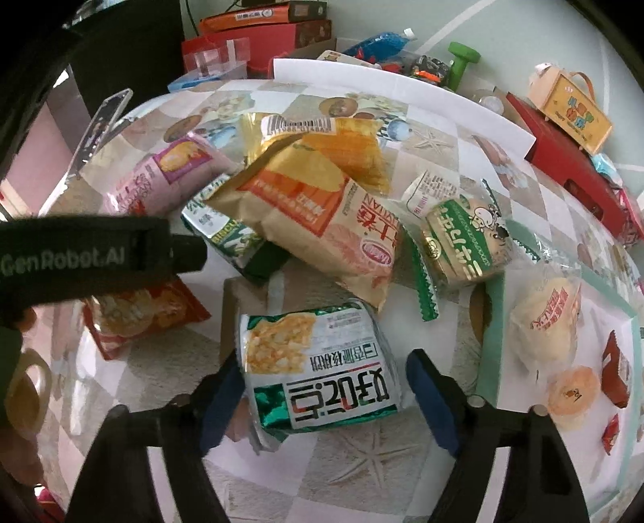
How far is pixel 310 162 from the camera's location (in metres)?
0.096

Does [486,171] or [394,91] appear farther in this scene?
[394,91]

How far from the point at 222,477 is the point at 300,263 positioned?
134 mm

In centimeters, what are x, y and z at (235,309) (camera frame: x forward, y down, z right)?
(13.4, 1.5, -5.1)

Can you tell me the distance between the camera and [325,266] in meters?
0.108

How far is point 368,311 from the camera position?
112mm

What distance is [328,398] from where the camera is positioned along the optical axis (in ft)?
0.306

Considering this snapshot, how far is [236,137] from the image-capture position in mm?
195

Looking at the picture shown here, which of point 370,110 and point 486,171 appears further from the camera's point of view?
point 370,110

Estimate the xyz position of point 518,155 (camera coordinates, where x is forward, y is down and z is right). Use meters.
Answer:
(0.226, -0.174, 0.261)

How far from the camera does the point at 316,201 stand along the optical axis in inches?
3.81

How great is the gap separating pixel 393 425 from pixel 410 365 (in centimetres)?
3.6

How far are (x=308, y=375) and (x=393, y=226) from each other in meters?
0.082

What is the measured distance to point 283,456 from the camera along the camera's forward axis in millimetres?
103

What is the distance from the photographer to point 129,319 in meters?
0.091

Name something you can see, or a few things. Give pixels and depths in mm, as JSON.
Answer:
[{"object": "shiny green-and-white packet", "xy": [318, 362], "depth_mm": 100}]

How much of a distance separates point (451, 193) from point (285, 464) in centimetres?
20.4

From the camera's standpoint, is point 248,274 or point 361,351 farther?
point 248,274
